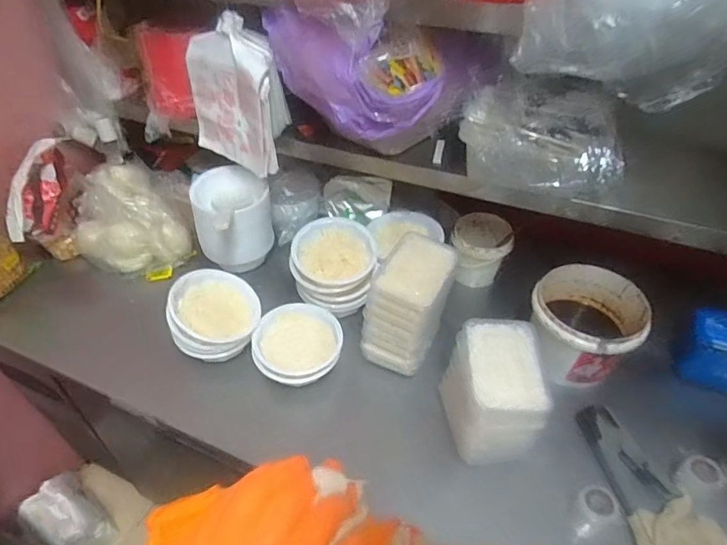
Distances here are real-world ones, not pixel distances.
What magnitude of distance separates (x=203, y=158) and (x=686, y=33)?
1.095 m

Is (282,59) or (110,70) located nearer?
(282,59)

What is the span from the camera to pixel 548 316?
0.863 m

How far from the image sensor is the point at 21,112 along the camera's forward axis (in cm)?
111.3

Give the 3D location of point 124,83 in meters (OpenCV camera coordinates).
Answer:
(-0.568, -0.449, 1.125)

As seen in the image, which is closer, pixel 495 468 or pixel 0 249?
pixel 495 468

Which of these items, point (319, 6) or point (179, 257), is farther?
point (179, 257)

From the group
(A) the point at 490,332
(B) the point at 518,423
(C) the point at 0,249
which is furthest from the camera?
(C) the point at 0,249

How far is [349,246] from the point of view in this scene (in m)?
0.963

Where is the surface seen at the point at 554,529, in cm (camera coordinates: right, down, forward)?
(31.8, 43.1, 80.7)

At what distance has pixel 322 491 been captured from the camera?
0.280 m

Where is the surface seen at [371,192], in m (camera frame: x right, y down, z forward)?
(0.016, -0.174, 1.065)

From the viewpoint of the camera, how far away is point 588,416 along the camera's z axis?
856mm

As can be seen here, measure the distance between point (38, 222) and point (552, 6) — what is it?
3.494 ft

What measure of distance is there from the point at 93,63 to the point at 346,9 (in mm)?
700

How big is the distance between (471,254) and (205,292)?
556mm

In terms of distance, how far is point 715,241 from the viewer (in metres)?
0.825

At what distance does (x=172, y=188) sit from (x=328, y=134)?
1.598ft

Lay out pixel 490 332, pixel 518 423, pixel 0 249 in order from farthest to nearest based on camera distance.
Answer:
pixel 0 249 → pixel 490 332 → pixel 518 423

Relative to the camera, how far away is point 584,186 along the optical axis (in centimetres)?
79.0

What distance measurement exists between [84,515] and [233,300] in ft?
3.120

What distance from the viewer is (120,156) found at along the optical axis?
1156 mm

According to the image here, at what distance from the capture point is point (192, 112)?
102.7 centimetres
